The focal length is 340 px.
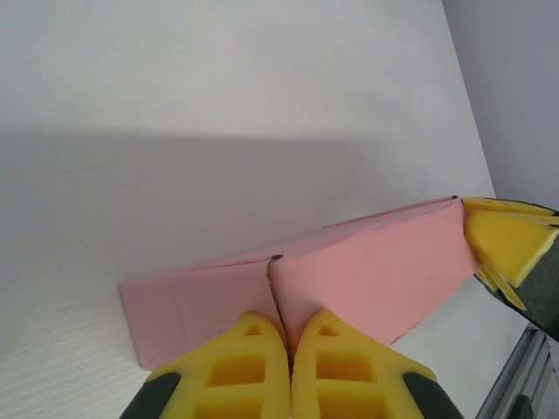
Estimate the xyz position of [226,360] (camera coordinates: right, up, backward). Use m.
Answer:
(-0.010, -0.031, -0.071)

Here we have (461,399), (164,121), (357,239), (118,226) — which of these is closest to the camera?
(357,239)

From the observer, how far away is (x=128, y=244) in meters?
0.16

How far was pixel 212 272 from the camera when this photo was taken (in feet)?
0.33

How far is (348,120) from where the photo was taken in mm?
324

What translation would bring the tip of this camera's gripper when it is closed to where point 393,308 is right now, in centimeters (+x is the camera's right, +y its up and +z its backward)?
(3.9, -0.1, -2.8)

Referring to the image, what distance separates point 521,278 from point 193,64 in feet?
0.69

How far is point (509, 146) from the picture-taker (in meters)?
0.59

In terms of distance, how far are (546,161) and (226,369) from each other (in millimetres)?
679

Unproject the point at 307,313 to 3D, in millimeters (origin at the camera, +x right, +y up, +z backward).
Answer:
(8, -27, -88)

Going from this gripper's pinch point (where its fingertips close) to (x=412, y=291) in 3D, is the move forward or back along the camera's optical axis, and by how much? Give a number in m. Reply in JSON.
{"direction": "forward", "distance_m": 0.039}

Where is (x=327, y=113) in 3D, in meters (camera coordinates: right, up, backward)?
(0.045, 0.085, -0.302)

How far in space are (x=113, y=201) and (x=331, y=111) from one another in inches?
8.26

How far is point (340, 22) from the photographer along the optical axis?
0.35 m

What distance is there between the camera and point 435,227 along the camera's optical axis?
15.1 centimetres

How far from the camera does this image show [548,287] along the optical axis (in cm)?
16.5

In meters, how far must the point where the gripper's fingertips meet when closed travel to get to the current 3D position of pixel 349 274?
0.03

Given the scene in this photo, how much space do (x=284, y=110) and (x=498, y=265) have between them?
17.4 centimetres

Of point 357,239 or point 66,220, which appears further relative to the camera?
point 66,220

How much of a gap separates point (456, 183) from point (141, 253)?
467 millimetres

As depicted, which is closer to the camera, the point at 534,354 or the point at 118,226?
the point at 118,226

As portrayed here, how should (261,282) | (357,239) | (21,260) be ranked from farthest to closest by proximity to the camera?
(21,260), (357,239), (261,282)

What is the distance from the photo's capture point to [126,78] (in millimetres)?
177

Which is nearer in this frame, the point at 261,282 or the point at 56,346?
the point at 261,282

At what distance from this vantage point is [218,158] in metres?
0.21

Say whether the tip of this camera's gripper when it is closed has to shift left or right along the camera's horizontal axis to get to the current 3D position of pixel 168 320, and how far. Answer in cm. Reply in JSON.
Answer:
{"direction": "left", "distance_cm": 4.2}

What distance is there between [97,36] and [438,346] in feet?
1.28
